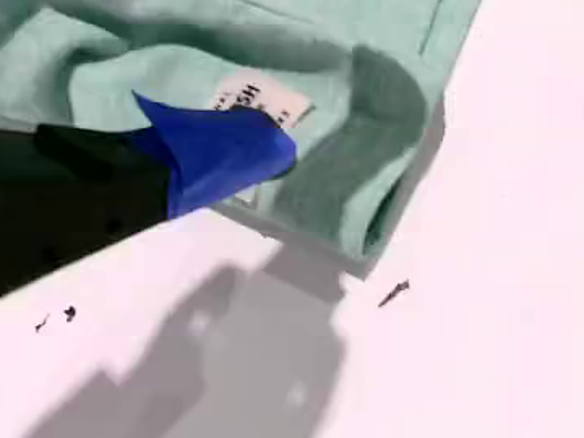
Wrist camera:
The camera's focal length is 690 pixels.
Give the depth of point (448, 273) relative to the camera. A rough figure will do. 14 centimeters or so.
Based on this photo, what's the distance between point (448, 273) and point (174, 323)? A rough figure will do. Just about 6 centimeters.
how far away is point (430, 229) from the camera in this shot
A rough figure will do. It's about 15 centimeters away.
What distance separates point (323, 364) from the camera? A rough figure will do. Its depth is about 14 centimeters.
Give the depth of point (214, 289) relative to the camera. A rough figure will do. 16 centimeters.
